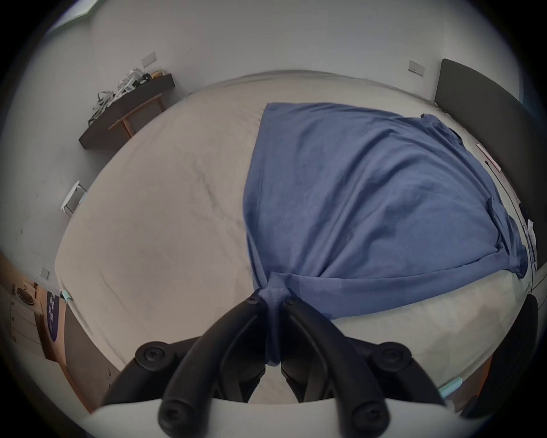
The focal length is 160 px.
How far is the surface at column 263, row 138 from the surface at column 259, row 255? Tell me briefly. roughly 211 mm
Does the surface at column 223, row 251 lie beyond 70 mm of the camera? yes
Guess how far the surface at column 375, row 207 is from the lens. Tell me briefly. Looks like 158 mm.
Is the camera more than 200 mm away from the surface at column 288, row 264? no
I'd like the distance from the camera to the surface at column 259, row 255. Tell me briefly. Approximately 147 mm.
Please report the distance between the lens and the surface at column 385, row 242. Answer in a sentence. I'd say 137 mm.
Which is nearer in depth, the surface at column 263, row 138 or the surface at column 224, row 85? Answer in a sentence. The surface at column 263, row 138 is closer.
